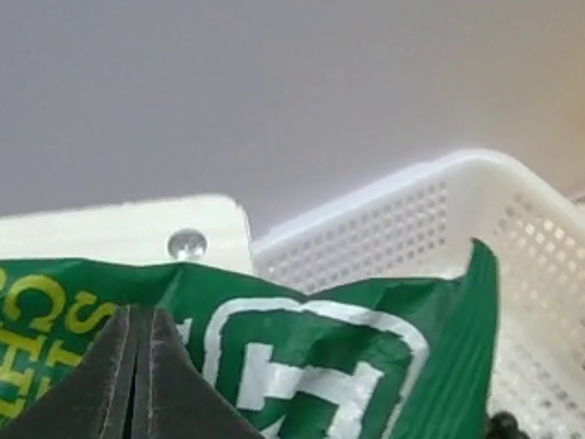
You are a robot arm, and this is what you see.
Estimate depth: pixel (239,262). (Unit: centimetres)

21 cm.

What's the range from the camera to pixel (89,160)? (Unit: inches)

17 in.

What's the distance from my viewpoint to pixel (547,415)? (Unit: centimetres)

56 cm.

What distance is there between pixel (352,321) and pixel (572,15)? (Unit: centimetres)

47 cm.

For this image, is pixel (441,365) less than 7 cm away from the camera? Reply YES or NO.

NO.

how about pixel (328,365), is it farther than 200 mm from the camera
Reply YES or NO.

NO.

